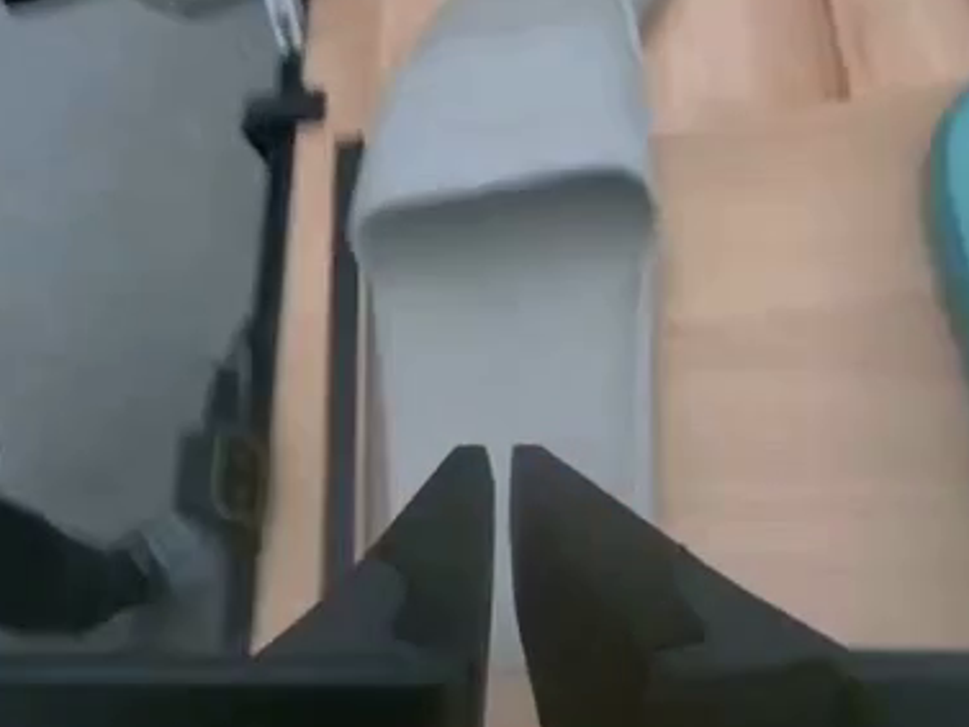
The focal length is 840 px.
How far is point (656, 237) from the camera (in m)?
0.271
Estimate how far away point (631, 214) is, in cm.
26.2
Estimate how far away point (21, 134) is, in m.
1.988
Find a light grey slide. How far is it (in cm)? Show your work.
Position in the image: (502, 209)
Edge pixels: (357, 191), (655, 207)
Apparent size = sqrt((655 - 357)^2 + (207 - 191)^2) = 298 px
Real size ≈ 9.5 cm
Distance = focal length * real size / apparent size = 840 * 9.5 / 298 = 26.8 cm
